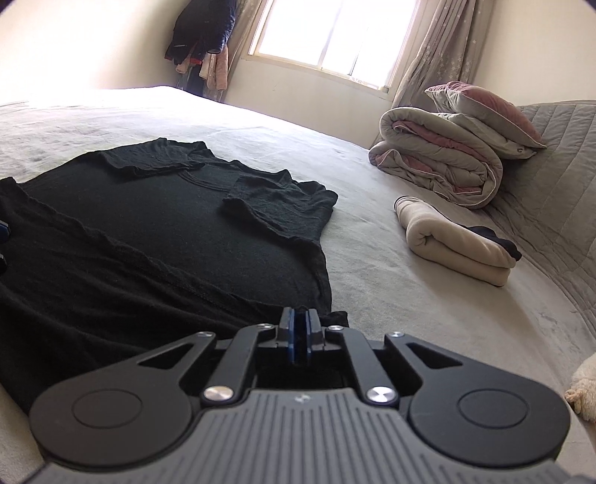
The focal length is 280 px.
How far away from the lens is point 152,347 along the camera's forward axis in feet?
0.395

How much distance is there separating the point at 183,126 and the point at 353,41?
2271mm

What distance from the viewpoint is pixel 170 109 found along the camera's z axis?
2.702ft

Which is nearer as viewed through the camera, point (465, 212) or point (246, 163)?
point (246, 163)

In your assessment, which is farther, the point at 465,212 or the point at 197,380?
the point at 465,212

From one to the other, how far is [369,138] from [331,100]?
19.17 inches

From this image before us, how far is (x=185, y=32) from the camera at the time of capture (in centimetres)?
169.1

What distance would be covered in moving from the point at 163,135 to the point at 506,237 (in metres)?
0.935

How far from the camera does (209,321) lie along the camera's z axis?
0.480ft

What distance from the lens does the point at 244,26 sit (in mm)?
1947

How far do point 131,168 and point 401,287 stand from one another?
344mm

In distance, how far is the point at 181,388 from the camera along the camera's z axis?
57 millimetres

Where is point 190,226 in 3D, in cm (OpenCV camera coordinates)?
(-9.9, -1.8, 23.9)

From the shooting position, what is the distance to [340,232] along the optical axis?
338mm

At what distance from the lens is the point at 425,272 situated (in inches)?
12.41

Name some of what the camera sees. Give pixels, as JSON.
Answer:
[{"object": "window", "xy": [328, 33]}]

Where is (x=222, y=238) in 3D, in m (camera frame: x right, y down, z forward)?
(-0.068, -0.007, 0.238)

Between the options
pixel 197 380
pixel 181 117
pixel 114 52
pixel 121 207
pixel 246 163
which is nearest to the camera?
pixel 197 380
